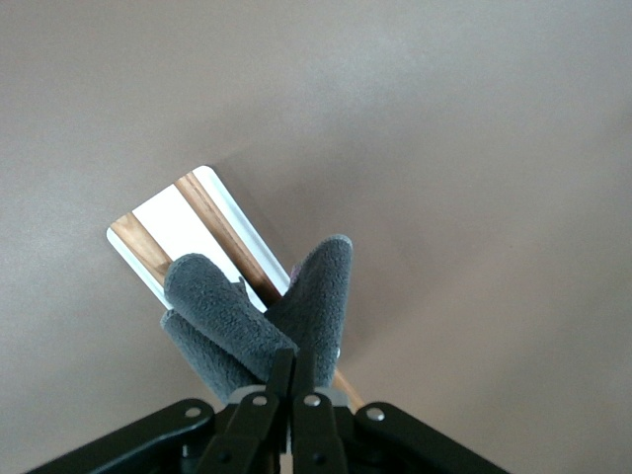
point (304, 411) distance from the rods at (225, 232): 16.7 centimeters
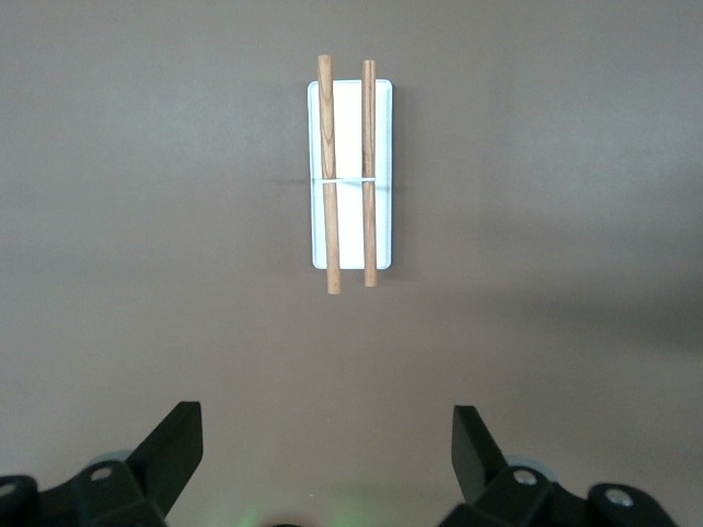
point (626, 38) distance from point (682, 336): 40.1 centimeters
